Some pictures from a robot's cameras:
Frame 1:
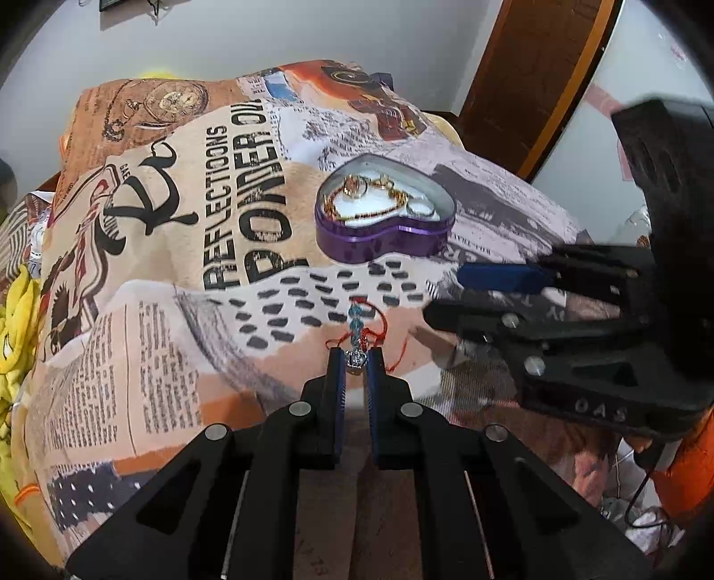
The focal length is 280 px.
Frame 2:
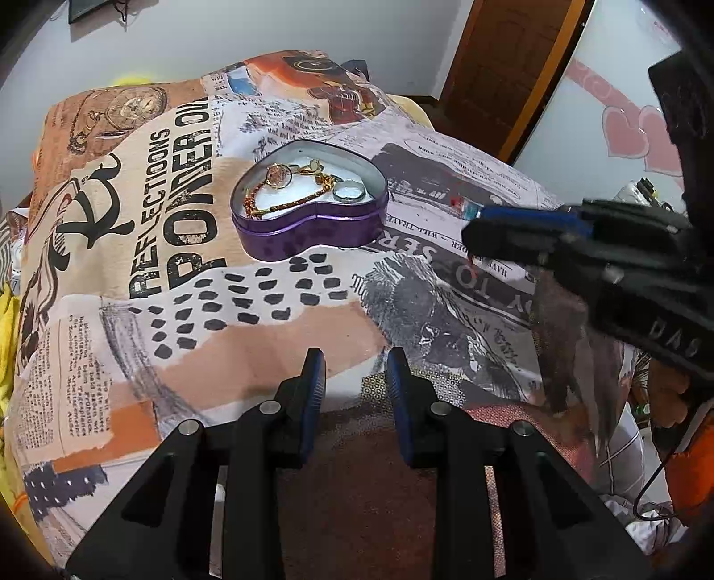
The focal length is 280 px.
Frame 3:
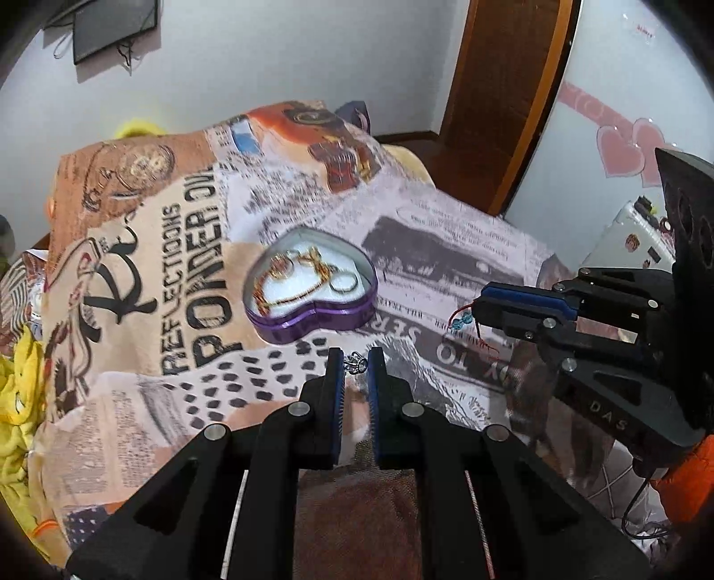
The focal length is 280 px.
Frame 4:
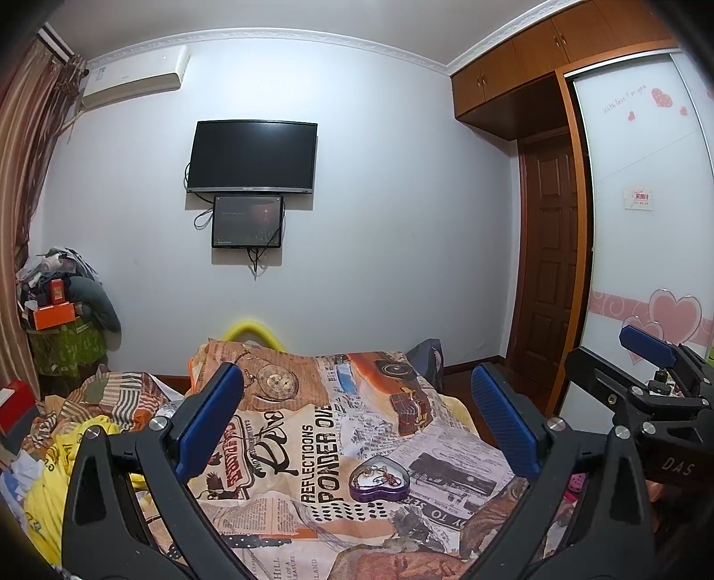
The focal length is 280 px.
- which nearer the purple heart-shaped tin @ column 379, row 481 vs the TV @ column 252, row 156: The purple heart-shaped tin.
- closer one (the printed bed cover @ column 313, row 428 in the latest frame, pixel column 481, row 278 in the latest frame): The printed bed cover @ column 313, row 428 in the latest frame.
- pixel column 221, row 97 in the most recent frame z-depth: 1234 millimeters.
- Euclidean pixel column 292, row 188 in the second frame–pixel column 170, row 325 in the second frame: 116 millimeters.
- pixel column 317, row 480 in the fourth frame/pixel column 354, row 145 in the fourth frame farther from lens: Pixel column 354, row 145 in the fourth frame.
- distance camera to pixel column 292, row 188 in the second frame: 173 millimeters.
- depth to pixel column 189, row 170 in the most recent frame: 1204 millimeters.
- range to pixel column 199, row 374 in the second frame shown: 103 millimeters.
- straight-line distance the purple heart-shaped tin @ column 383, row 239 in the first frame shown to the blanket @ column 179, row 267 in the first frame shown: 134 millimeters.
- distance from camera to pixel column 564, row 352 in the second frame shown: 136 millimeters.
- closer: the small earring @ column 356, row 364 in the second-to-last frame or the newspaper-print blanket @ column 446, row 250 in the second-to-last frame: The small earring.
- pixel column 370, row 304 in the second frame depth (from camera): 152 millimeters.
